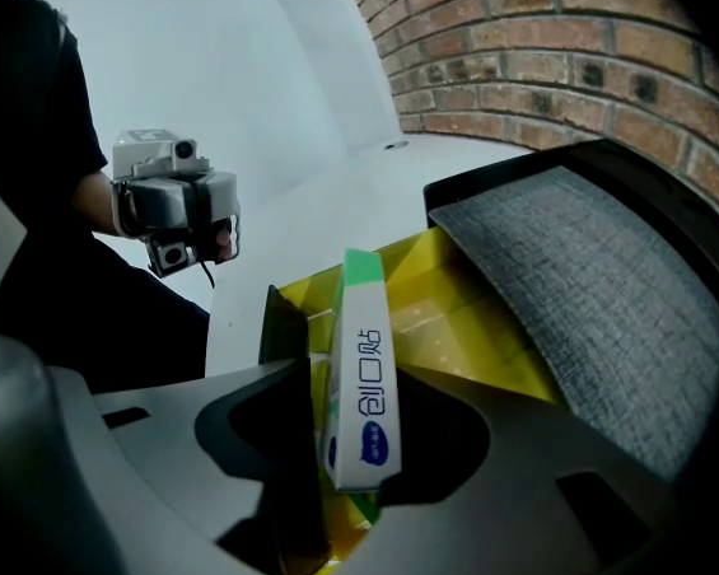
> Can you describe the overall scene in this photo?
A gripper holds a slim white and green carton with Chinese lettering over a box with a yellow interior on a white surface. A person in dark clothing stands at the left with a handheld device, and a brick wall is visible at the upper right.
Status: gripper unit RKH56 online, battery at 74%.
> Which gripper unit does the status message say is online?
The gripper unit reported online is RKH56.
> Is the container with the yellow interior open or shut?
The container with the yellow interior is open.
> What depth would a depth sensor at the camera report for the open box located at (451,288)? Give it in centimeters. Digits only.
14.2
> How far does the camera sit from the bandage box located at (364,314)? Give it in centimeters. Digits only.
8.9
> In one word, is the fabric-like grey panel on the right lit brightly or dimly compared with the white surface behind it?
Dimly
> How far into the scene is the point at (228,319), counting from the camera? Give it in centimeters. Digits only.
22.0
